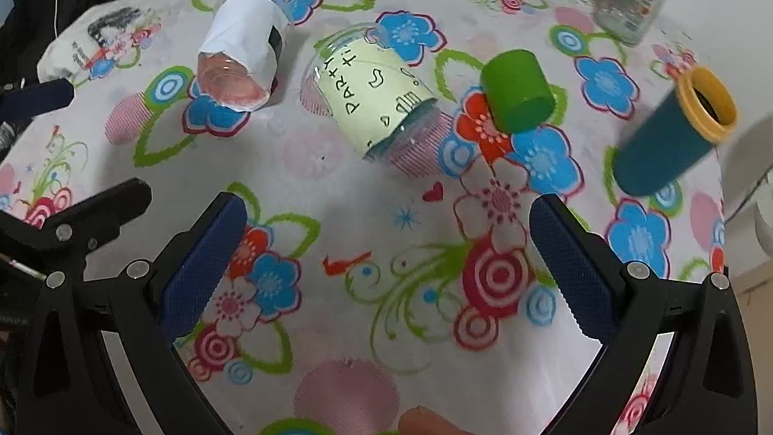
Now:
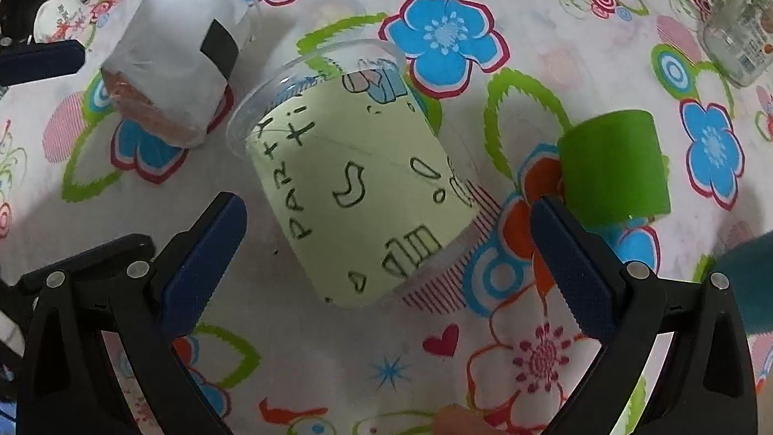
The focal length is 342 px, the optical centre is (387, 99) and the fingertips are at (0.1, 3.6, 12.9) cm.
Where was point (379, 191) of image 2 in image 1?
[389, 79]
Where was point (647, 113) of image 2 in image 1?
[528, 51]
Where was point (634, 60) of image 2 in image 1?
[536, 36]
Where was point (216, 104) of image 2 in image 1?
[272, 80]
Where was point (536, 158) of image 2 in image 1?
[470, 93]
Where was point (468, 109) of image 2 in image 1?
[425, 71]
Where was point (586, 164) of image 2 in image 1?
[495, 82]
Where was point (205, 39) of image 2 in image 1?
[270, 36]
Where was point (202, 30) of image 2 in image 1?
[268, 31]
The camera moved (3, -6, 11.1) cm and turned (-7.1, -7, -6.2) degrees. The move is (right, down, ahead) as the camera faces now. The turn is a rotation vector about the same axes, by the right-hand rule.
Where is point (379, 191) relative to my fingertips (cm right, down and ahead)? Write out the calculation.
In image 1: (389, 79)
Lens distortion: small
Without the rotation = (389, 79) rotated by (7.1, 7, 6.2) degrees = (436, 38)
Parallax in y = 38 - 191 = -153 px
Pixels from centre = 38 - 99 = -61 px
Depth = (focal length * move down - pixels from centre * move ahead) / parallax = (342 * (-6) - (-61) * 11.1) / (-153) = (-2052 - (-677.1)) / (-153) = -1374.9 / (-153) = 9.0 cm
Right of the camera = (x - centre x) * depth / focal length = (379 - 387) * 9.0 / 342 = -0.2 cm
Down from the camera = (y - centre y) * depth / focal length = (191 - 99) * 9.0 / 342 = 2.4 cm
From the fingertips = (right, down, depth) - fingertips = (-0.2, 2.4, 9.0) - (0.1, 3.6, 12.9) = (-0.3, -1.2, -3.9) cm
Between the fingers? no
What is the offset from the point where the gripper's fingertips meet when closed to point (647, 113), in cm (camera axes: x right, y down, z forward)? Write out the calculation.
In image 1: (528, 51)
Lens distortion: too large to triangulate
Estimated depth ≈ 11.9 cm
Right of the camera ≈ 11.5 cm
Down from the camera ≈ 0.6 cm
From the fingertips = (right, down, depth) - fingertips = (11.5, 0.6, 11.9) - (0.1, 3.6, 12.9) = (11.4, -3.0, -1.0) cm
Between the fingers? no
